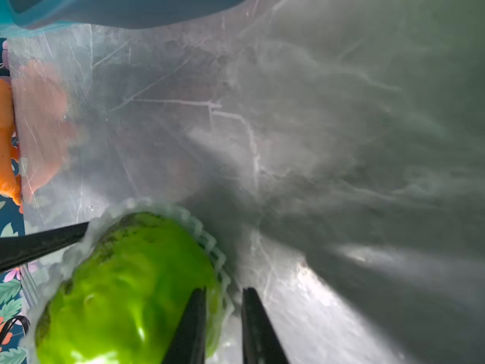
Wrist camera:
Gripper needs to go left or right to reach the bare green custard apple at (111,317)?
Left
